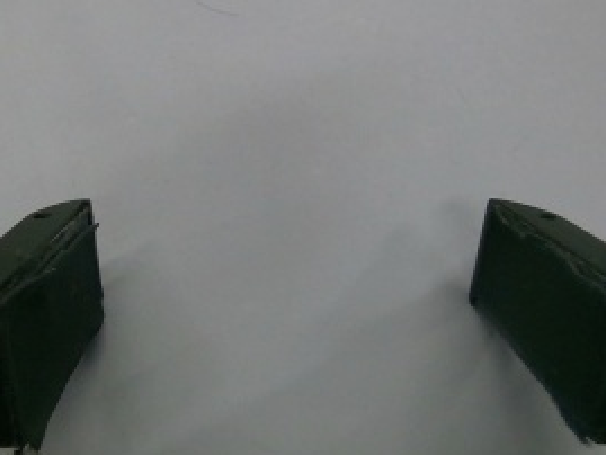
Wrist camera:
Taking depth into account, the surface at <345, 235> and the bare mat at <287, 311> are twenty-three millimetres apart.
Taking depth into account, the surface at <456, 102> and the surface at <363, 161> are thirty-two millimetres apart.
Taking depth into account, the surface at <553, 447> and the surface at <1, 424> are ninety-six millimetres apart.
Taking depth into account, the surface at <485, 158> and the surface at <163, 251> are eighty-two millimetres apart.
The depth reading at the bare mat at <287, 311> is one hundred five millimetres.
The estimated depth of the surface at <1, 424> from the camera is sixty-two millimetres.
